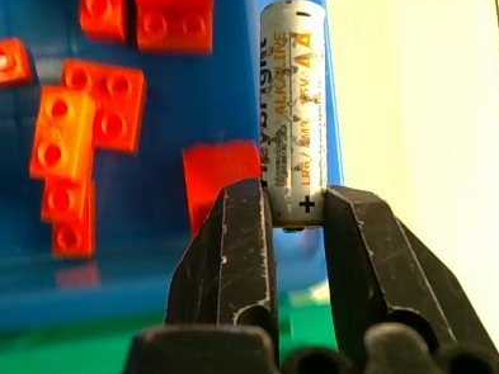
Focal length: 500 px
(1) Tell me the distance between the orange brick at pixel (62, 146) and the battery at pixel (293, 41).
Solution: 0.104 m
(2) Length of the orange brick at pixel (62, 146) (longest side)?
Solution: 0.032 m
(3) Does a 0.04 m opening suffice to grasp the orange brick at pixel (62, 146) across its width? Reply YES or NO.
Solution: YES
